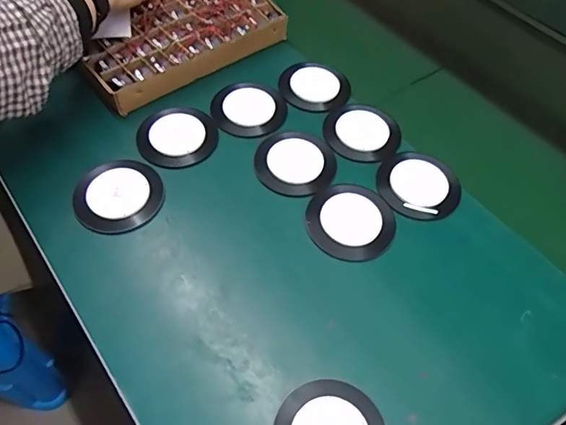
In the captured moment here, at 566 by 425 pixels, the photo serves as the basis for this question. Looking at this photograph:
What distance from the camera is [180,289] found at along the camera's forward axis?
1.521 ft

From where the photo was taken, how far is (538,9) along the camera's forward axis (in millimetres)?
897

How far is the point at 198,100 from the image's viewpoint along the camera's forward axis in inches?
25.99

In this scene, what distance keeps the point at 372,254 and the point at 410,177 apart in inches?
4.62

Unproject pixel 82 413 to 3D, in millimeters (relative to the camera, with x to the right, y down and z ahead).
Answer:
(-586, 587, 1316)

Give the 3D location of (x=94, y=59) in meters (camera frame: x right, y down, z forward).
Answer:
(-0.251, -0.204, 0.602)

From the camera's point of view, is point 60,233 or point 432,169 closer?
point 60,233

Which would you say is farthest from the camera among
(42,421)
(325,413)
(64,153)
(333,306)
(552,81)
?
(42,421)

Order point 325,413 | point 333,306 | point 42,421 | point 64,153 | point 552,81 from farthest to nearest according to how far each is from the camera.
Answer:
point 42,421, point 552,81, point 64,153, point 333,306, point 325,413

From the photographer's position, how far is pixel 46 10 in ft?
1.534

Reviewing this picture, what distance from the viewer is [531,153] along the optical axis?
65.6 centimetres

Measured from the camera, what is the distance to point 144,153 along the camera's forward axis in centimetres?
56.5

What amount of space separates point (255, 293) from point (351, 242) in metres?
0.123

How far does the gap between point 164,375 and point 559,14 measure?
0.973 metres

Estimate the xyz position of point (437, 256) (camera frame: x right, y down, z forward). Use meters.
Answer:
(0.173, 0.049, 0.507)

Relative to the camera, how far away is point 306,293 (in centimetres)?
47.0

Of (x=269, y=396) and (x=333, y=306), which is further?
(x=333, y=306)

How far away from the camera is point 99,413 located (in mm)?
1330

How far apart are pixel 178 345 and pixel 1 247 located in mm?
382

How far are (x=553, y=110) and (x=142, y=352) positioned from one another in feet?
2.052

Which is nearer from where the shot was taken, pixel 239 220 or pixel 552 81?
pixel 239 220

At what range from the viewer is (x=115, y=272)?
0.479 metres

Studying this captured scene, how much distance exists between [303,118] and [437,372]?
0.353 metres
